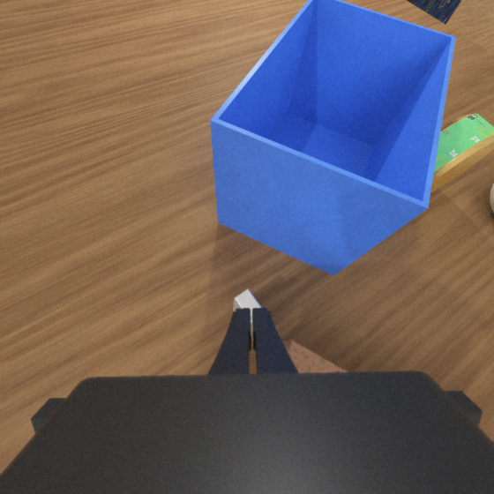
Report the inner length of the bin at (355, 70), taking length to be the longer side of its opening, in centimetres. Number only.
18.5
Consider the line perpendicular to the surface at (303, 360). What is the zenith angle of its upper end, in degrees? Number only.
0
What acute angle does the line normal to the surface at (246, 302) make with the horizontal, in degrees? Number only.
90
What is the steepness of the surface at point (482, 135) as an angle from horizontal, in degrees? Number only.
10
